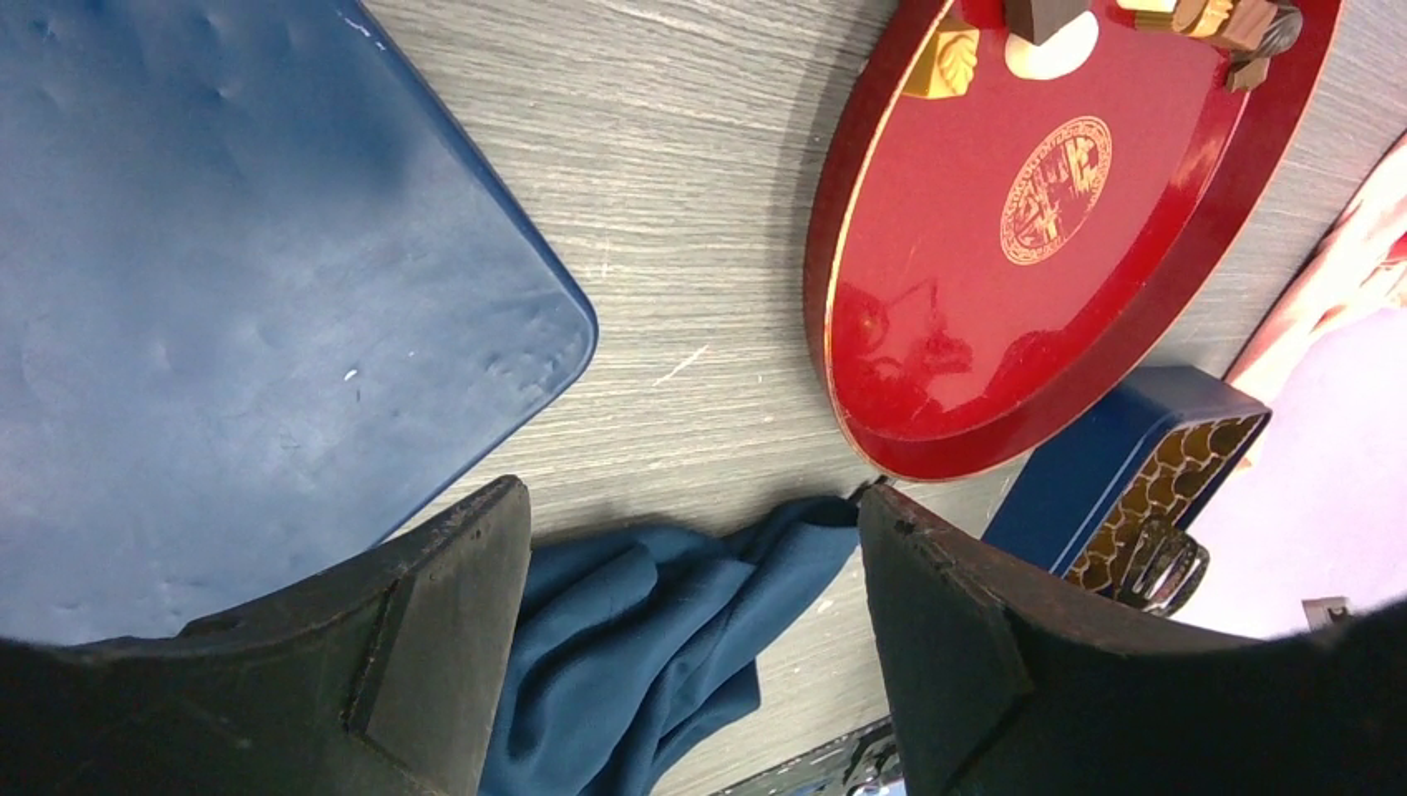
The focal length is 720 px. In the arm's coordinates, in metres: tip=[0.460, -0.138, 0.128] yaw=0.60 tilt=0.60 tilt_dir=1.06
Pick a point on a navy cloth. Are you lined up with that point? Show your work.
Navy cloth: at (657, 604)
Where the gripper would land if lowered straight down: (526, 303)
Offset right in the picture ≈ 0.032 m
Offset up in the picture ≈ -0.147 m
Picture right, in the arm's axes = (cos(yaw), sin(yaw)) = (cos(0.60), sin(0.60)) = (0.825, 0.565)
Picture up, in the arm's axes = (-sin(yaw), cos(yaw)) = (-0.565, 0.825)
Move = offset right × picture right + offset up × picture up = 0.032 × (0.825, 0.565) + (-0.147) × (-0.565, 0.825) = (0.109, -0.103) m
Goal = tip + move = (0.460, -0.138) + (0.109, -0.103) = (0.569, -0.241) m
Distance to move = √(0.109² + (-0.103)²) = 0.150 m
Lined up (within 0.02 m)? 0.150 ≥ 0.02, so no
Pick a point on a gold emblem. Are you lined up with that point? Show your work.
Gold emblem: at (1057, 186)
Where the gripper would land if lowered straight down: (526, 303)
Offset right in the picture ≈ 0.254 m
Offset up in the picture ≈ -0.008 m (as if seen from straight overhead; perspective puts the point's pixel above the landing spot)
Picture right, in the arm's axes = (cos(yaw), sin(yaw)) = (cos(0.60), sin(0.60)) = (0.825, 0.565)
Picture up, in the arm's axes = (-sin(yaw), cos(yaw)) = (-0.565, 0.825)
Move = offset right × picture right + offset up × picture up = 0.254 × (0.825, 0.565) + (-0.008) × (-0.565, 0.825) = (0.214, 0.137) m
Goal = tip + move = (0.460, -0.138) + (0.214, 0.137) = (0.674, -0.001) m
Distance to move = √(0.214² + 0.137²) = 0.254 m
Lined up (within 0.02 m)? 0.254 ≥ 0.02, so no
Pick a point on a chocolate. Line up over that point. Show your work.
Chocolate: at (1248, 73)
Where the gripper would land if lowered straight down: (526, 303)
Offset right in the picture ≈ 0.365 m
Offset up in the picture ≈ 0.033 m
Picture right, in the arm's axes = (cos(yaw), sin(yaw)) = (cos(0.60), sin(0.60)) = (0.825, 0.565)
Picture up, in the arm's axes = (-sin(yaw), cos(yaw)) = (-0.565, 0.825)
Move = offset right × picture right + offset up × picture up = 0.365 × (0.825, 0.565) + 0.033 × (-0.565, 0.825) = (0.282, 0.233) m
Goal = tip + move = (0.460, -0.138) + (0.282, 0.233) = (0.742, 0.095) m
Distance to move = √(0.282² + 0.233²) = 0.366 m
Already lined up (within 0.02 m)? 0.366 ≥ 0.02, so no
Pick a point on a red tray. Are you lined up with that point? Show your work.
Red tray: at (984, 314)
Where the gripper would land if lowered straight down: (526, 303)
Offset right in the picture ≈ 0.231 m
Offset up in the picture ≈ -0.071 m
Picture right, in the arm's axes = (cos(yaw), sin(yaw)) = (cos(0.60), sin(0.60)) = (0.825, 0.565)
Picture up, in the arm's axes = (-sin(yaw), cos(yaw)) = (-0.565, 0.825)
Move = offset right × picture right + offset up × picture up = 0.231 × (0.825, 0.565) + (-0.071) × (-0.565, 0.825) = (0.231, 0.072) m
Goal = tip + move = (0.460, -0.138) + (0.231, 0.072) = (0.691, -0.066) m
Distance to move = √(0.231² + 0.072²) = 0.242 m
Lined up (within 0.02 m)? 0.242 ≥ 0.02, so no
